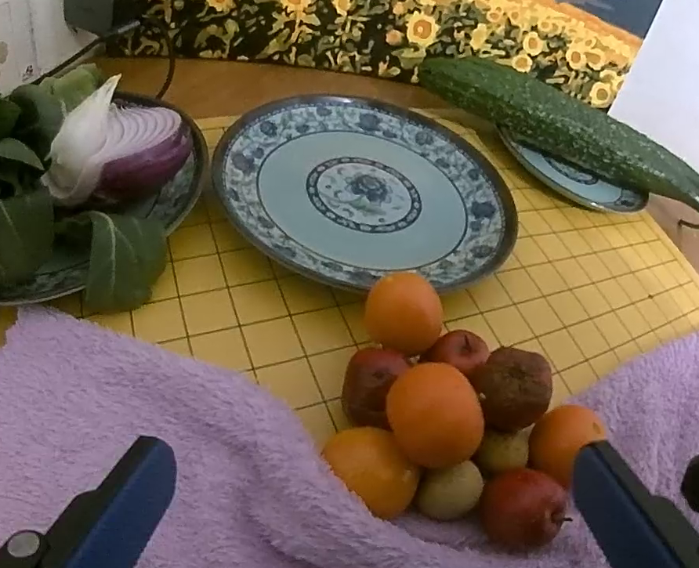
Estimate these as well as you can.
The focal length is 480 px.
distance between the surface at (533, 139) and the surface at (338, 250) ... 203 millimeters
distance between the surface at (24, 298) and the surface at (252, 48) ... 299 millimeters
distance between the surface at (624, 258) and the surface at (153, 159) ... 308 millimeters
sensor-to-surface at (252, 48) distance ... 378 millimeters
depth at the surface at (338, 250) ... 243 millimeters
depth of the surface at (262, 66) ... 387 millimeters
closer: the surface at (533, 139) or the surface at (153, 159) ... the surface at (153, 159)
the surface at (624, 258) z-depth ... 306 millimeters
